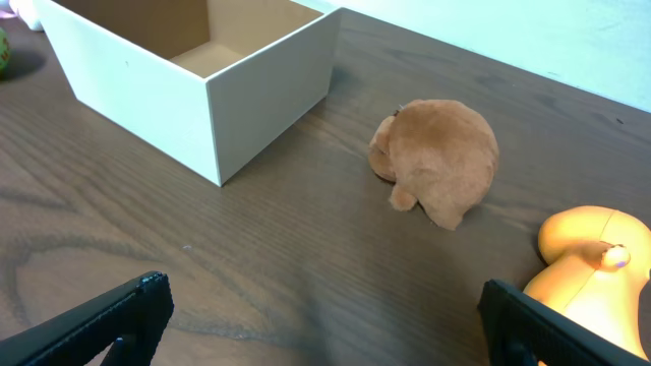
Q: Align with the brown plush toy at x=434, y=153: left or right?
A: right
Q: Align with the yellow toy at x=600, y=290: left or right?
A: right
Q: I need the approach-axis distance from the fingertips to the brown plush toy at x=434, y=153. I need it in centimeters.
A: 16.3 cm
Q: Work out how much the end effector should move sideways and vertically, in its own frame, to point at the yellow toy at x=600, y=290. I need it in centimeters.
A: right 16.3 cm, down 6.7 cm
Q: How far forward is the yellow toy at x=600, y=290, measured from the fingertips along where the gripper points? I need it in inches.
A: 3.1 in
